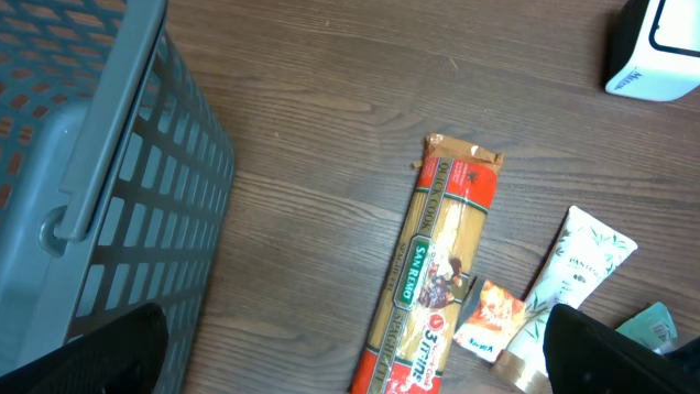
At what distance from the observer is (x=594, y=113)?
1.451 ft

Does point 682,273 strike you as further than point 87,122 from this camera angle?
Yes

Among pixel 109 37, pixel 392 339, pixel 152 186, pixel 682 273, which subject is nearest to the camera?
pixel 152 186

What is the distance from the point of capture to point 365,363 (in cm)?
37.2

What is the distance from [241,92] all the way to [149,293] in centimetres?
27.8

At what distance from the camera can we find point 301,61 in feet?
1.49

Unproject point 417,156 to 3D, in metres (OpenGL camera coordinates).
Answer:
(0.082, 0.048, -0.432)

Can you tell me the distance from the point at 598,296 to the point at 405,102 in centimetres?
31.8

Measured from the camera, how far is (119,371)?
0.238 feet

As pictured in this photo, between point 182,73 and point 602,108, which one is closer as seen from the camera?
point 182,73

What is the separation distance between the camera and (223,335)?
39.8cm

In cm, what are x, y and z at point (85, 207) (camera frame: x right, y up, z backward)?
(-11.1, -0.4, -14.9)

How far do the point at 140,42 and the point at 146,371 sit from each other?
5.82 inches

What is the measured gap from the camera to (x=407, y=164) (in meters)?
0.43

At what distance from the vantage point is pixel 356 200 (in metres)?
0.42

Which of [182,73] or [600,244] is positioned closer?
[182,73]

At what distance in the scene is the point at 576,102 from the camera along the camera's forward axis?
44.5 centimetres

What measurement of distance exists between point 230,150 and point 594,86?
453 millimetres

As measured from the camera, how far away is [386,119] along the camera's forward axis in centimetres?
44.0

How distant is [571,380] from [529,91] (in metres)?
0.44

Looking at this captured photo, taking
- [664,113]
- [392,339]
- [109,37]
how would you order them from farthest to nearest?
[664,113] > [392,339] > [109,37]

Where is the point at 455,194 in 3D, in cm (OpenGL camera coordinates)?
(11.4, 0.3, -38.7)

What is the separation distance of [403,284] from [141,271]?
245 millimetres
